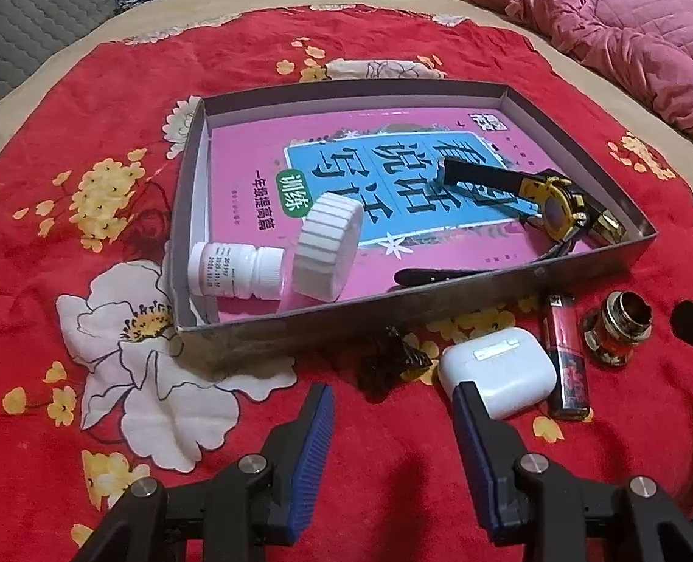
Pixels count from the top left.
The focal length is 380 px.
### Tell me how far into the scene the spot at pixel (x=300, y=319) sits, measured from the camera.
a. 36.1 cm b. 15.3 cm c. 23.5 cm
b.

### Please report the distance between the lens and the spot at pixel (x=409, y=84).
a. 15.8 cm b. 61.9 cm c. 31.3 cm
c.

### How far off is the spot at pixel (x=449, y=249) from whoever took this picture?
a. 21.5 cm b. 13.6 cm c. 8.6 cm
a.

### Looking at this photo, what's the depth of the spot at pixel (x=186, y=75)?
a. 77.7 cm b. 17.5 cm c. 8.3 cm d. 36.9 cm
d.

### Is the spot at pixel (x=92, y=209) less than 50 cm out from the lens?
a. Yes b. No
a.

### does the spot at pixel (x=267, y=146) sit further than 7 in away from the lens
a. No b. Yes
b.

